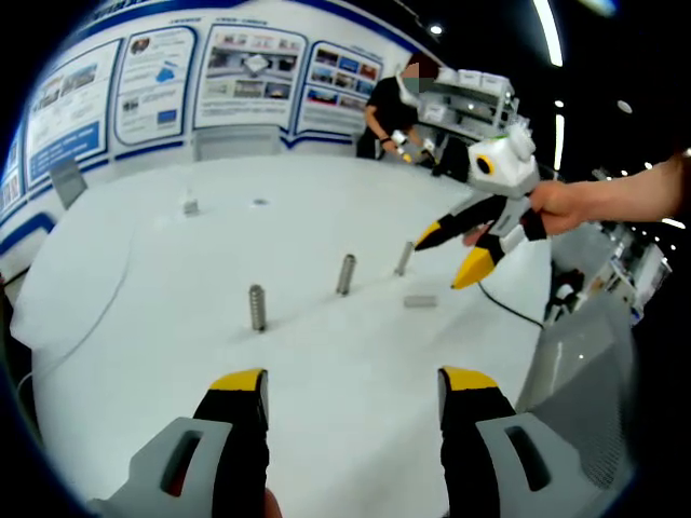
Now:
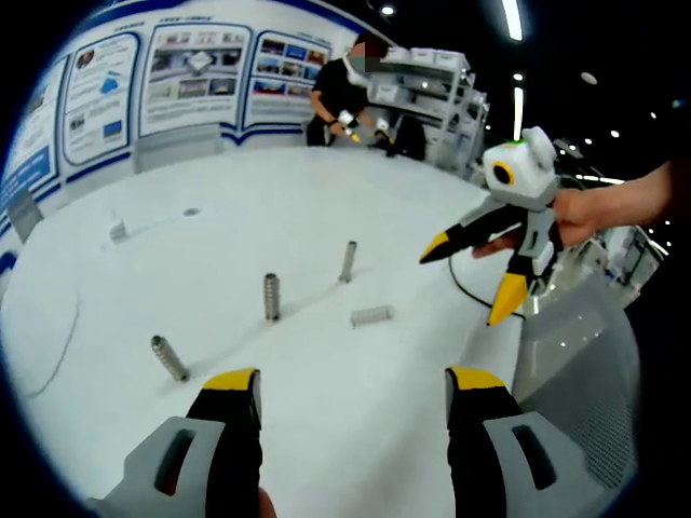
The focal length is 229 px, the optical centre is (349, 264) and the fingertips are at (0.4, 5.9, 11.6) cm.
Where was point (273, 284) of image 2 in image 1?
[351, 263]
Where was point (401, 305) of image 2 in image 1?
[443, 299]
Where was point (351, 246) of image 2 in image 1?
[408, 245]
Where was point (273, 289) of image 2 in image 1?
[350, 267]
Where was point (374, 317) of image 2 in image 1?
[422, 304]
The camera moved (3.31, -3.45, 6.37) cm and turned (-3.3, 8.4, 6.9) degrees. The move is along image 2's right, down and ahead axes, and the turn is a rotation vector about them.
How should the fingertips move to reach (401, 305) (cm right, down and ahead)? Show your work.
Match in image 1: (443, 299)
Lens distortion: small
Corrected for the turn = (443, 299) rotated by (3.3, -8.4, -6.9) degrees = (408, 275)
Shift in y = 275 − 305 = -30 px
Pixels from centre = 275 − 264 = 11 px
Depth = (focal length × move down − pixels from centre × move ahead) / shift = (229 × (-3.45) − 11 × 6.37) / (-30) = (-790.05 − 70.07) / (-30) = -860.12 / (-30) = 28.7 cm
Right of the camera ≈ 6.7 cm
Down from the camera ≈ 5.4 cm
From the fingertips = (right, down, depth) − fingertips = (6.7, 5.4, 28.7) − (0.4, 5.9, 11.6) = (6.3, -0.5, 17.1) cm
Would closing now pinch that exact spot? no
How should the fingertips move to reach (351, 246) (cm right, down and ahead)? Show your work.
Match in image 1: (408, 245)
Lens distortion: too large to triangulate
Estimated depth ≈ 27.5 cm
Right of the camera = (x − centre x) × depth / focal length = (351 − 349) × 27.5 / 229 = 0.2 cm
Down from the camera = (y − centre y) × depth / focal length = (246 − 264) × 27.5 / 229 = -2.2 cm
From the fingertips = (right, down, depth) − fingertips = (0.2, -2.2, 27.5) − (0.4, 5.9, 11.6) = (-0.2, -8.1, 15.9) cm
Would closing now pinch that exact spot? no
